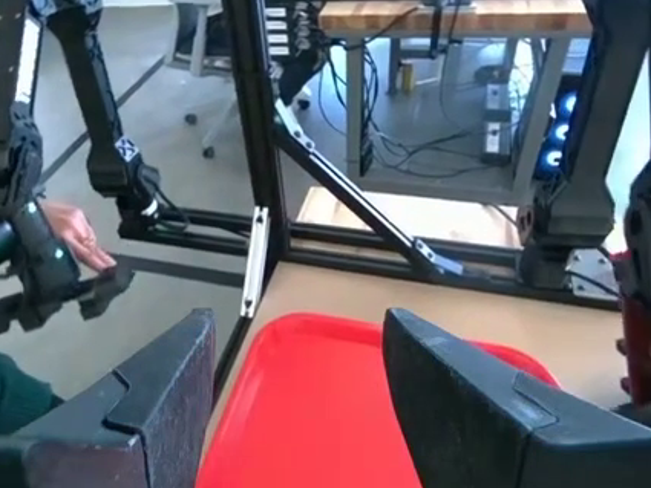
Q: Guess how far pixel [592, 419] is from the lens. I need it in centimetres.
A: Approx. 6.6 cm
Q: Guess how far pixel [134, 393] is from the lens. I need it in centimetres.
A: Approx. 6.5 cm
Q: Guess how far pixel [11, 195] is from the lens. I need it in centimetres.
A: Approx. 44.3 cm
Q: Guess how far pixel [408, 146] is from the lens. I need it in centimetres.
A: Approx. 253.2 cm
